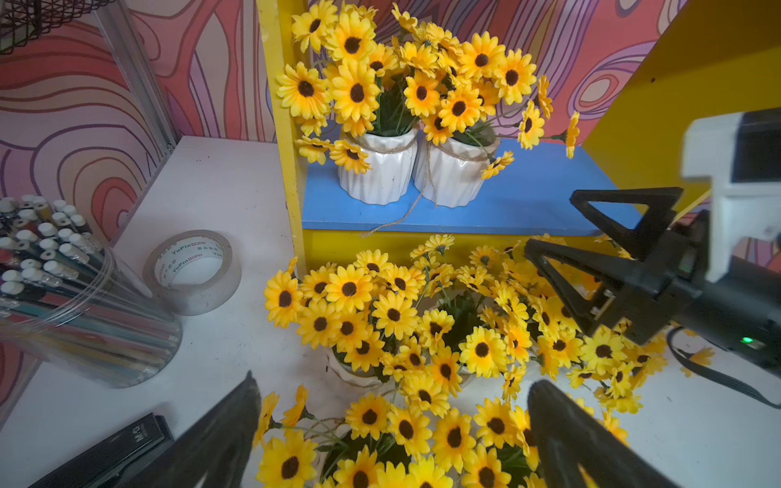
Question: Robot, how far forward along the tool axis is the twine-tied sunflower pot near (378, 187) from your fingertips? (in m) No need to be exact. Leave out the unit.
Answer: 0.23

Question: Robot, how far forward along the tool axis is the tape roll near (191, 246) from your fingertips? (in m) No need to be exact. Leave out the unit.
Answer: 0.27

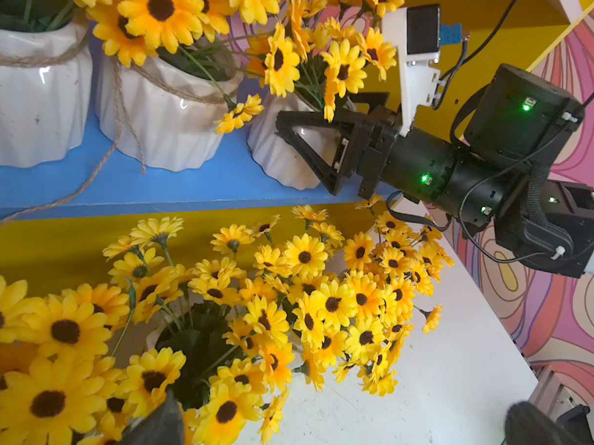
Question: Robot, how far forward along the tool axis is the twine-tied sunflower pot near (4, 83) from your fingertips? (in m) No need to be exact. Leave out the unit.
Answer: 0.11

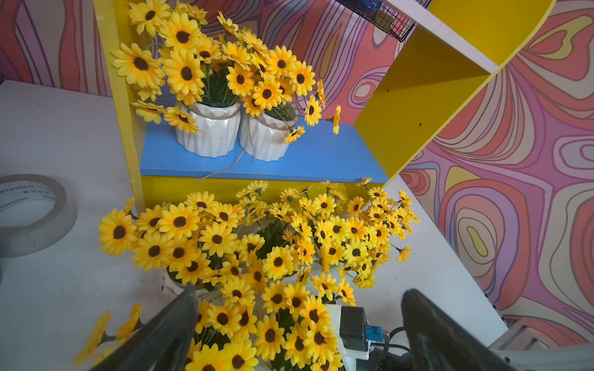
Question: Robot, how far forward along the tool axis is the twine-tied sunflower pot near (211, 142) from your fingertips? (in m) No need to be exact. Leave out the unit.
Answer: 0.23

